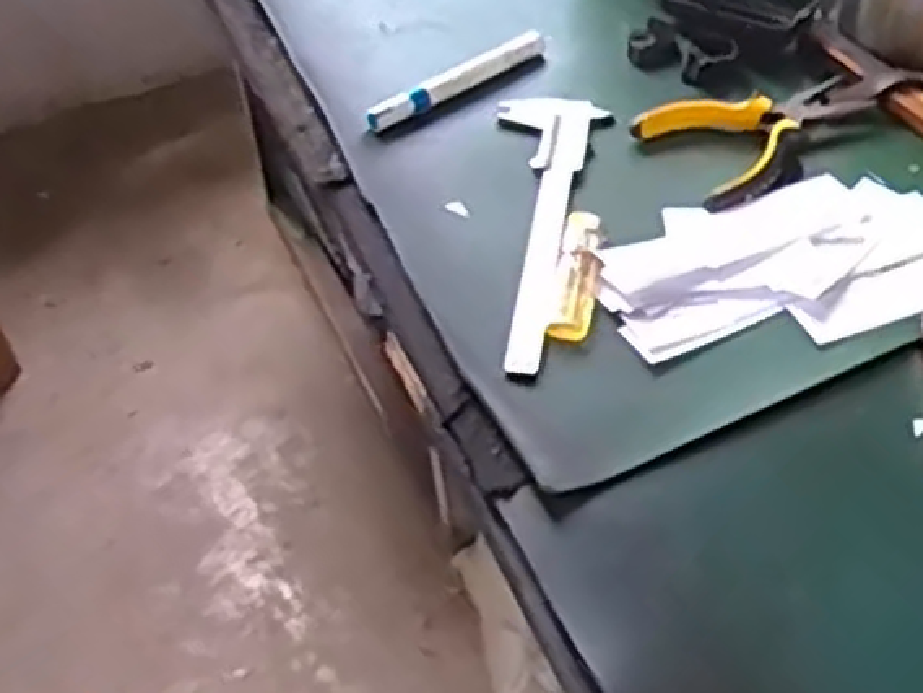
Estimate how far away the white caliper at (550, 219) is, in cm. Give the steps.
Edge pixels: (585, 101), (509, 376)
Physical span: about 16.2 cm
Span in the image = sqrt((585 - 509)^2 + (376 - 101)^2) = 285 px
Focal length: about 1170 px
Depth = focal length * physical span / span in the image = 1170 * 16.2 / 285 = 66.5 cm
